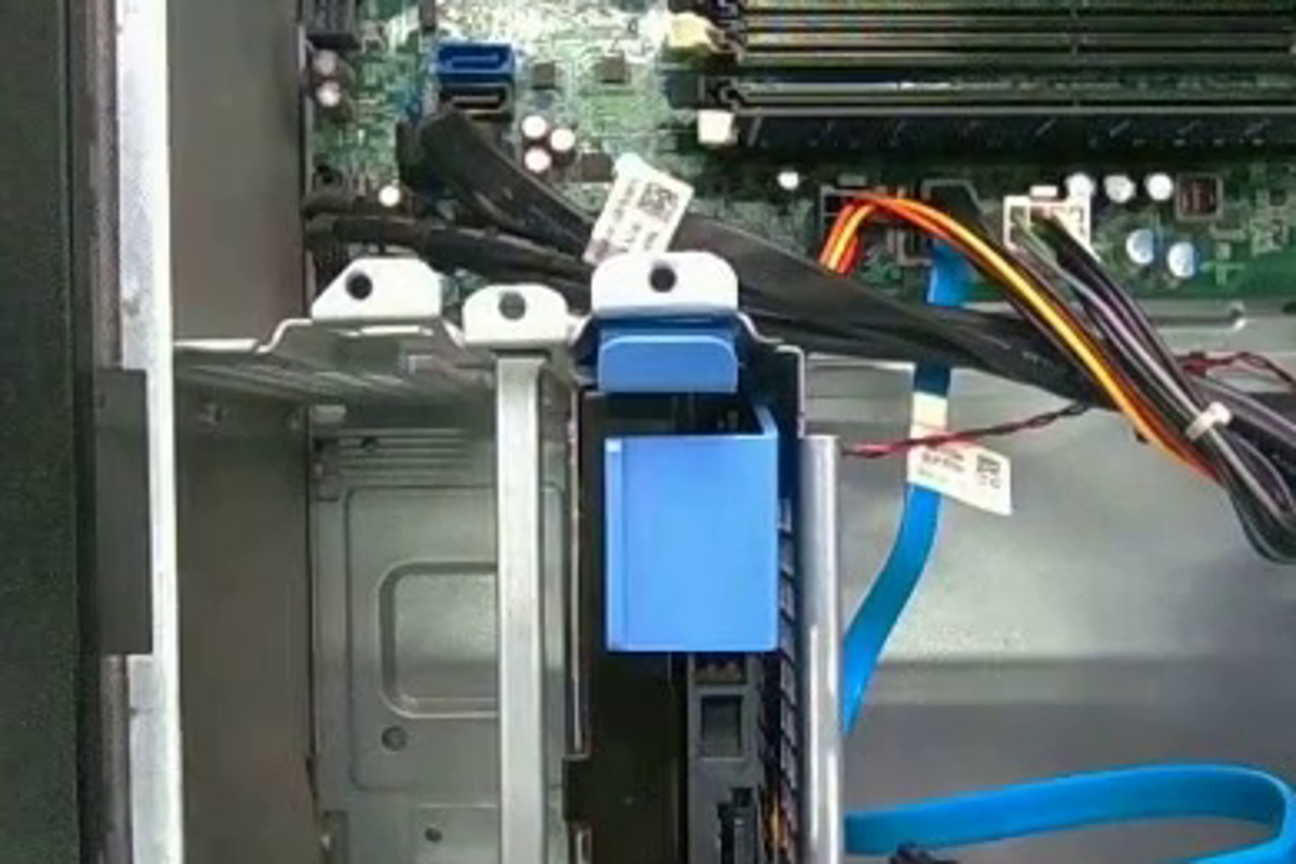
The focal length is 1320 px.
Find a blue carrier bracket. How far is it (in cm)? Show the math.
Location: (689, 496)
Edges: (673, 256), (700, 648)
Size in the image = √((700 - 673)² + (648 - 256)²) = 393 px
True size ≈ 4.7 cm
Depth = focal length · true size / size in the image = 1320 · 4.7 / 393 = 15.8 cm
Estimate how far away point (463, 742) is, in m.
0.314
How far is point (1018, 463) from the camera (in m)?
0.323
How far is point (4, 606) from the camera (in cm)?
14.2
